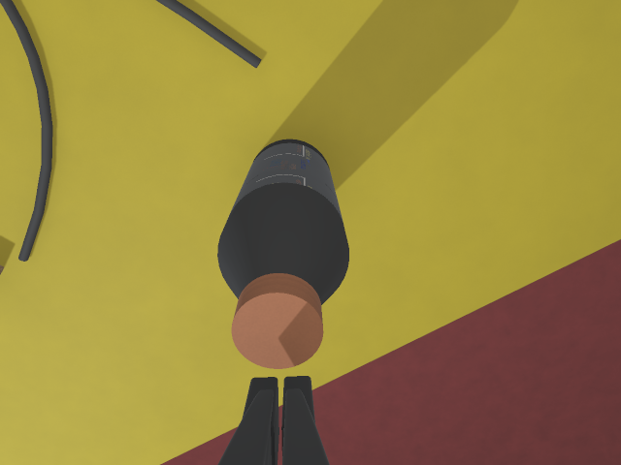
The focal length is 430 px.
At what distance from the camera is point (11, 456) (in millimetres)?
408

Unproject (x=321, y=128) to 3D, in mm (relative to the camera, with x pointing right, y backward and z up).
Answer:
(8, -295, 72)

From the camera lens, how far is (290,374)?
1.236 ft

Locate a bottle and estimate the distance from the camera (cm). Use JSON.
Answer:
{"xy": [284, 253], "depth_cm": 15.7}

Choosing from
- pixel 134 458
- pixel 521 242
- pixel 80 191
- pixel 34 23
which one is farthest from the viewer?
pixel 134 458

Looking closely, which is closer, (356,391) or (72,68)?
(72,68)

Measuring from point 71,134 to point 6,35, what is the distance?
6.7cm

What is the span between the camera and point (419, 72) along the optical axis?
0.28 metres

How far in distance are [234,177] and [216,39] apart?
9.1 cm

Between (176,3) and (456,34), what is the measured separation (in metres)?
0.18

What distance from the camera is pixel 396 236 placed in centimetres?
32.8

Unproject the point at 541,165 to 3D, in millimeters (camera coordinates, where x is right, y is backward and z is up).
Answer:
(167, -308, 49)

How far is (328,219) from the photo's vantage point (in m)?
0.18

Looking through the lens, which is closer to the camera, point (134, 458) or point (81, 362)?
point (81, 362)

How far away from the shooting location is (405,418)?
141.4cm

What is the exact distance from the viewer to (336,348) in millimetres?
367

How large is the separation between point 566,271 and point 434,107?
44.89 inches

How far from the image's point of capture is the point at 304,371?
0.38 meters
